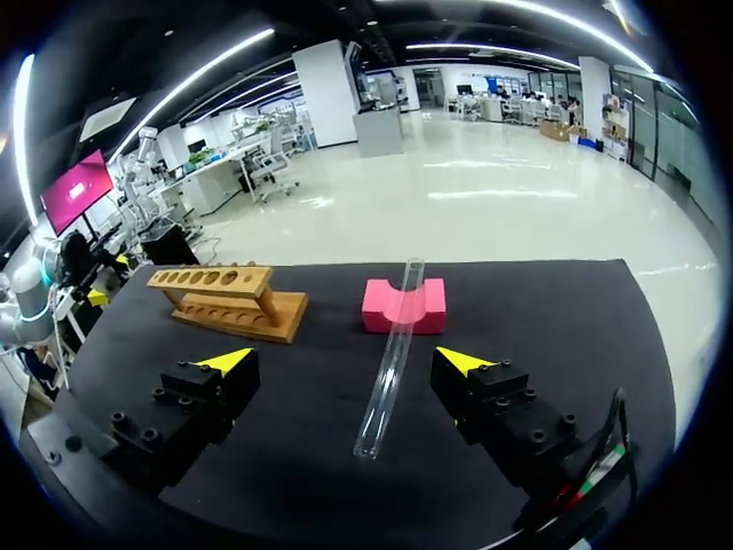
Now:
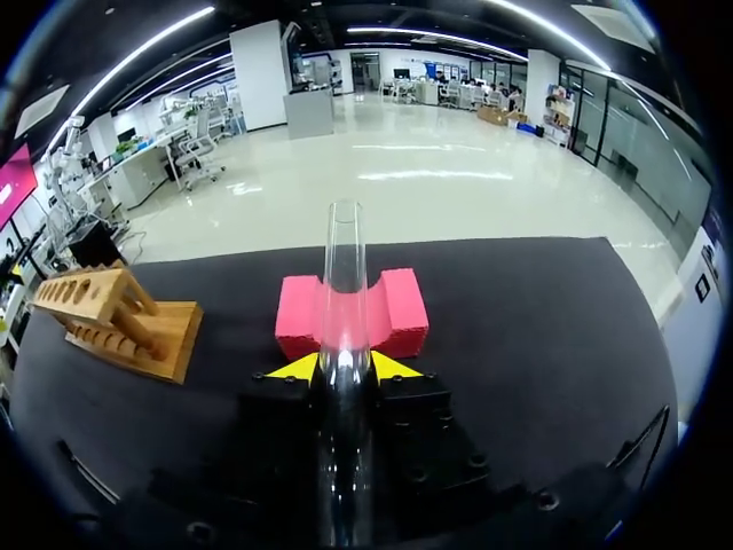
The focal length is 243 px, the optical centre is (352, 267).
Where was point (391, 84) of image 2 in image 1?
[455, 100]
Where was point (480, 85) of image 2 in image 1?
[540, 98]
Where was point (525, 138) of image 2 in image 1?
[586, 153]
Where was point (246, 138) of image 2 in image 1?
[318, 154]
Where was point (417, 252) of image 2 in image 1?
[459, 270]
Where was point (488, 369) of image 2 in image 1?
[488, 347]
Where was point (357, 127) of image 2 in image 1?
[426, 146]
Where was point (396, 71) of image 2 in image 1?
[459, 87]
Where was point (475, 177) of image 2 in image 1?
[538, 197]
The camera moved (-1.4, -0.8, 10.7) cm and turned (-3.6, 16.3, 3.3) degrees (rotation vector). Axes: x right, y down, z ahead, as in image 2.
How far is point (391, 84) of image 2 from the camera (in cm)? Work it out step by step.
Same point in image 1: (455, 100)
Lens distortion: too large to triangulate
Estimated depth: about 484.9 cm
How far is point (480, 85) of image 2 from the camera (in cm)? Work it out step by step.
Same point in image 1: (540, 98)
Lens distortion: too large to triangulate
Estimated depth: about 431.2 cm
